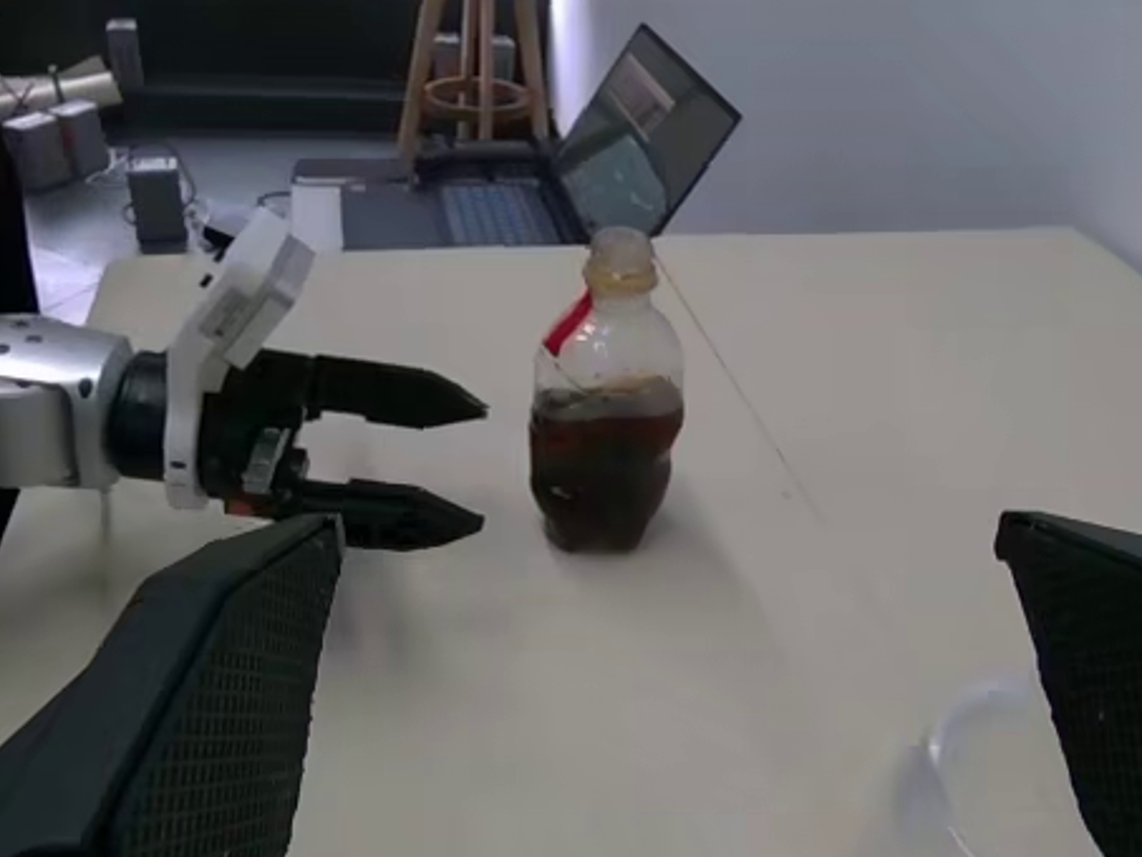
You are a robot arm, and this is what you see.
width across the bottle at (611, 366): 6.3 cm
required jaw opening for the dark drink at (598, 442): 6.1 cm
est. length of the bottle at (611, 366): 14.4 cm
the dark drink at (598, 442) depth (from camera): 42.2 cm
